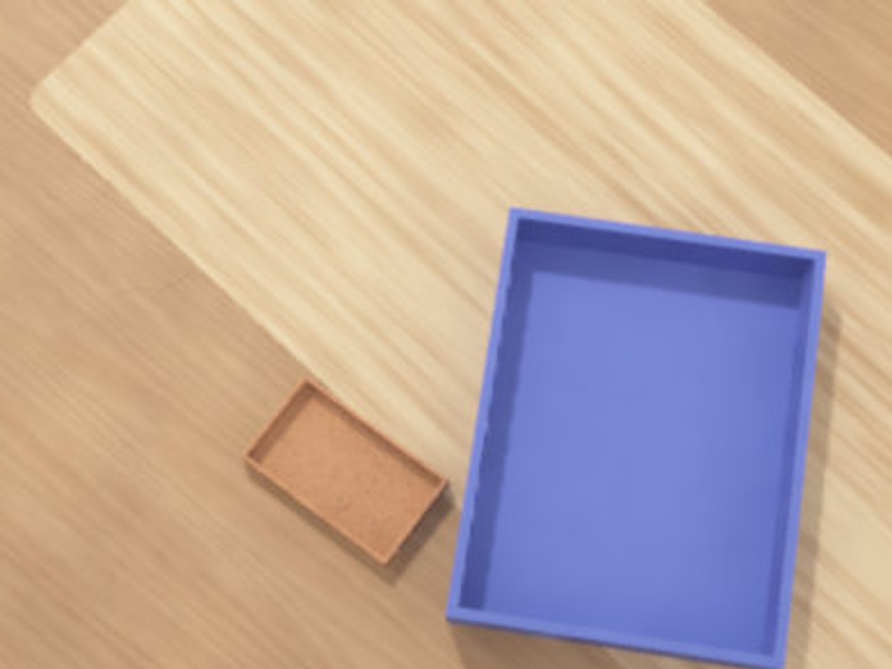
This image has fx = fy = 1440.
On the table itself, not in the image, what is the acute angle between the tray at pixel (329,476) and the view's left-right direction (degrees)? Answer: 37 degrees
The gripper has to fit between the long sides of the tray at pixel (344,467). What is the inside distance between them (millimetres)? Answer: 37mm
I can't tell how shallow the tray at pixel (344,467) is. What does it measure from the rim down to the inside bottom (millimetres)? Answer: 9mm
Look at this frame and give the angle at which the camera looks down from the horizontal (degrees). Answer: 74 degrees
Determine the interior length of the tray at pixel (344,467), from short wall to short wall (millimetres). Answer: 67mm
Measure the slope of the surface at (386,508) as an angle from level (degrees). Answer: 0 degrees
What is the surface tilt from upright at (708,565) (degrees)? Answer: 90 degrees
